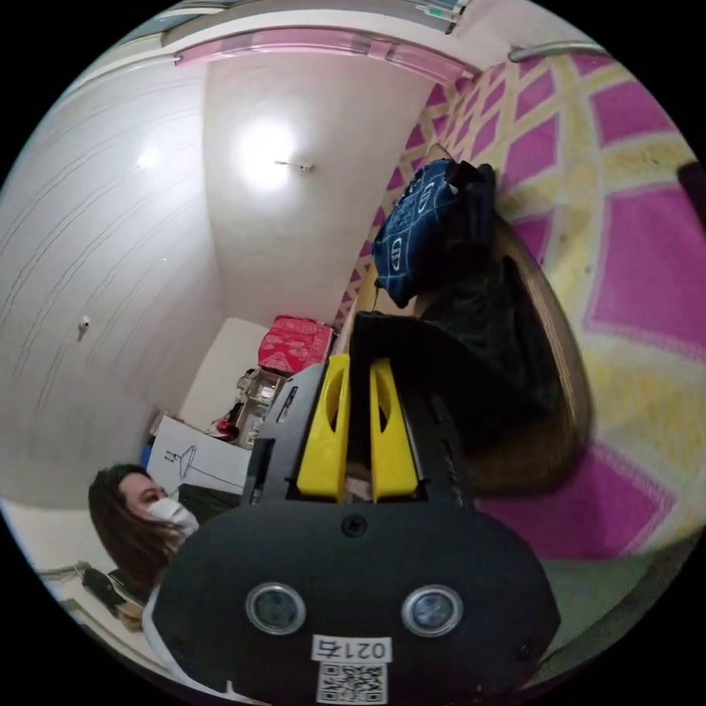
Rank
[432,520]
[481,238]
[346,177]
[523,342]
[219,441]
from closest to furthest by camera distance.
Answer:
[432,520]
[523,342]
[481,238]
[346,177]
[219,441]

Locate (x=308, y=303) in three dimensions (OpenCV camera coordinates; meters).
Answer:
(-0.623, -0.697, 2.996)

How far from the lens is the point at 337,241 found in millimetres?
2097

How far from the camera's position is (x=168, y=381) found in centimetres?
232.6

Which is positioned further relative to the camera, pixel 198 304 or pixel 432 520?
pixel 198 304

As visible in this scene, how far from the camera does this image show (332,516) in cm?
4.6

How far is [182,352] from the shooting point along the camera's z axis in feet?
8.154

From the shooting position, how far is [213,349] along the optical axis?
318.0cm

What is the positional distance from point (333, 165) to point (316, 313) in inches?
78.57

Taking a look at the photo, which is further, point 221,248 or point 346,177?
point 221,248

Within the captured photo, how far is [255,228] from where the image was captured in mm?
2047

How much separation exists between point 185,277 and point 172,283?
0.218 m

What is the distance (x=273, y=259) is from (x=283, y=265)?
5.71 inches

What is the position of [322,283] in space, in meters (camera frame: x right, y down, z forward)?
(-0.383, -0.865, 2.655)

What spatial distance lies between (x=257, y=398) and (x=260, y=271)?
1.765 metres

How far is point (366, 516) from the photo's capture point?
1.81 inches

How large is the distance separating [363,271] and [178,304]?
87.59 inches

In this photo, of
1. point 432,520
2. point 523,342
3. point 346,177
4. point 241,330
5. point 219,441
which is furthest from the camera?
point 241,330

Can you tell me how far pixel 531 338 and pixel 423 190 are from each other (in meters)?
0.397

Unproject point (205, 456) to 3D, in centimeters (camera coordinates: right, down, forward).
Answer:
(-180.7, 123.9, 214.0)

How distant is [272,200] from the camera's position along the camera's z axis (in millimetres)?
1764

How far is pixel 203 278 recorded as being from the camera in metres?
2.395

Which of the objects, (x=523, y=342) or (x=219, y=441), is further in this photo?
(x=219, y=441)
